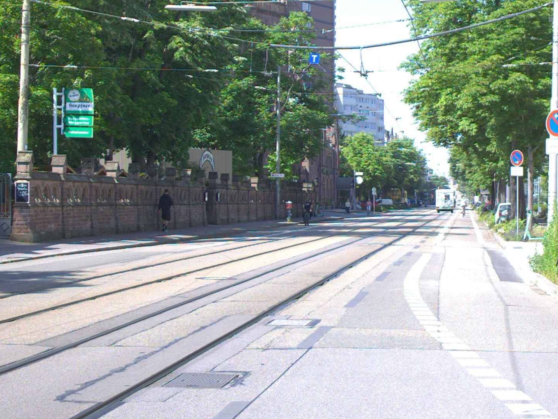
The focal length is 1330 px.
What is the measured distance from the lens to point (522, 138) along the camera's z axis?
58278 mm

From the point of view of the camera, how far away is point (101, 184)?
161 feet

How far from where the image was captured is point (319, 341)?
13875mm

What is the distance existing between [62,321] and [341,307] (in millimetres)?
4008

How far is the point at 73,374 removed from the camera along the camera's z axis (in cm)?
1148

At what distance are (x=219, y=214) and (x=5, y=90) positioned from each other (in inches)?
724

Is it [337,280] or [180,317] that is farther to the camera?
[337,280]

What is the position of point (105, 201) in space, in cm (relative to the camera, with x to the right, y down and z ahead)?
(-640, -30, 4935)

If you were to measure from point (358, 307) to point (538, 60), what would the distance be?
33.1m

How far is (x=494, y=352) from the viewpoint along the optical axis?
43.1 ft

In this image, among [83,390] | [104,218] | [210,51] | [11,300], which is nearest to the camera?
[83,390]

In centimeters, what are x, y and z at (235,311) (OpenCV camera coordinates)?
(-57, 135, 1767)

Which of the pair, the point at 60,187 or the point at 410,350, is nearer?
the point at 410,350

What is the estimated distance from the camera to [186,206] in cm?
6306

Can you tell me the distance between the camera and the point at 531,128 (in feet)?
164

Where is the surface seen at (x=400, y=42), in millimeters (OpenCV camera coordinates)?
(3895, -5311, 42558)

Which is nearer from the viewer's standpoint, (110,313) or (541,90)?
(110,313)

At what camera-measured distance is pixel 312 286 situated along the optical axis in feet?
74.0

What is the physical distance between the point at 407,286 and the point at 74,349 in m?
9.92

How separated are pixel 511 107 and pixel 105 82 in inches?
595

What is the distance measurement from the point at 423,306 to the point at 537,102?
3184cm

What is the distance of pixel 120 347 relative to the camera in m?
13.5

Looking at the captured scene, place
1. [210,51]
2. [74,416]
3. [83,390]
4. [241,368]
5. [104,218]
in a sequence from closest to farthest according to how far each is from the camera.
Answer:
[74,416], [83,390], [241,368], [104,218], [210,51]
